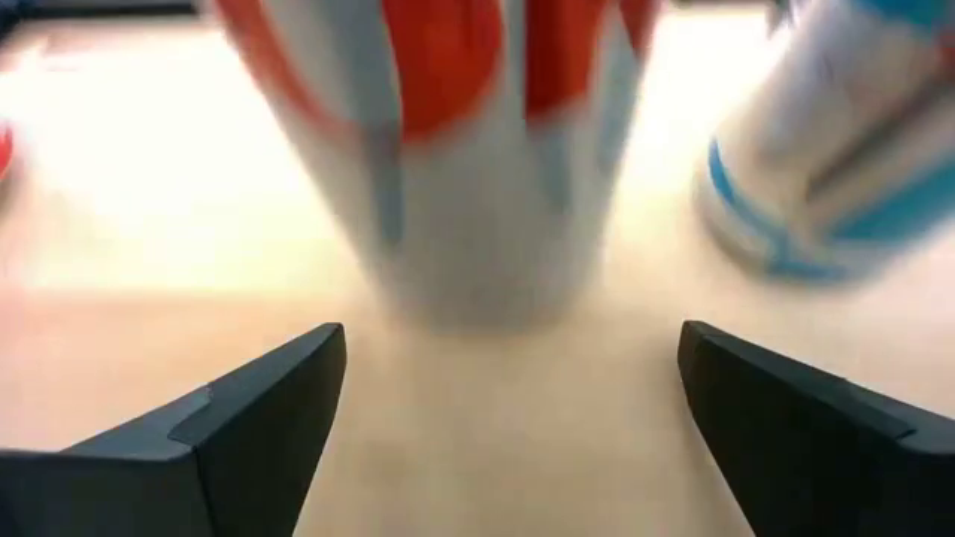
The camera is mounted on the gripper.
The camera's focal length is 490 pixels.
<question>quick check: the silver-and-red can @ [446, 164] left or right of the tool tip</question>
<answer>Left.</answer>
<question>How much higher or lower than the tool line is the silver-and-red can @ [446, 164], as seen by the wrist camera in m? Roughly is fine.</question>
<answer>Up: 0.04 m.</answer>
